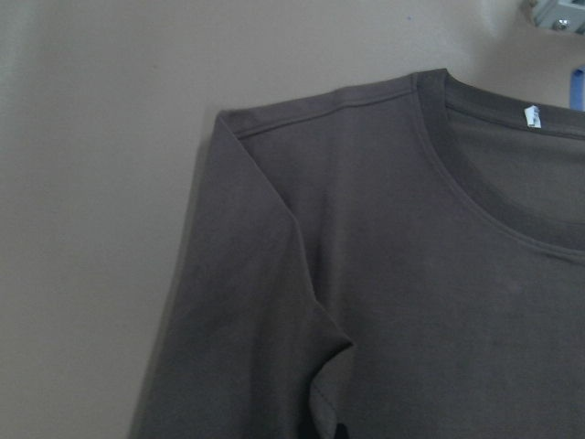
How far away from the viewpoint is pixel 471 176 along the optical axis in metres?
0.261

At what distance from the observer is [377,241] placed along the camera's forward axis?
0.243m

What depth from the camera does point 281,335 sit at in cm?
21.4

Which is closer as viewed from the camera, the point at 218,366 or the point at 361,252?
the point at 218,366

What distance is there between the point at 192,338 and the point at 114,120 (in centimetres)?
13.4

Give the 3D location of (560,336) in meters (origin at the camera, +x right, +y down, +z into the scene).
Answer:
(0.150, 0.064, 0.237)

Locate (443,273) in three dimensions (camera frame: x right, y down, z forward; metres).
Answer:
(0.085, 0.029, 0.241)

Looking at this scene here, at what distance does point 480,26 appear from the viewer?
0.297m

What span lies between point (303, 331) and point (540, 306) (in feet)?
0.455

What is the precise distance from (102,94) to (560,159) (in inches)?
11.31

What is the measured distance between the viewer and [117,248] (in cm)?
22.7

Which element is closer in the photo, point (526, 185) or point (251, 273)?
point (251, 273)

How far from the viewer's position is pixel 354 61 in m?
0.278

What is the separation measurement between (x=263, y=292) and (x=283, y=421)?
6.3 centimetres

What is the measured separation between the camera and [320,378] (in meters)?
0.207

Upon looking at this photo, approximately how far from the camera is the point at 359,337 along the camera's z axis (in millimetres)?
224

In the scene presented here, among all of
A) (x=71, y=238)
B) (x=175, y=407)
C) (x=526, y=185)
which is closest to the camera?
(x=175, y=407)

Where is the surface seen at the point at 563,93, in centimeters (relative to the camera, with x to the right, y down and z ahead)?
(18.4, -8.7, 28.7)

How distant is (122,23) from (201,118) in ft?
0.277

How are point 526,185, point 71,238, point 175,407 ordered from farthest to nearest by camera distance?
1. point 526,185
2. point 71,238
3. point 175,407

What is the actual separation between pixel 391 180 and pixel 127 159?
15.5 centimetres

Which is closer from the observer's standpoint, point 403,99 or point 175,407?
point 175,407

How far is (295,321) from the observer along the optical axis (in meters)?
0.215
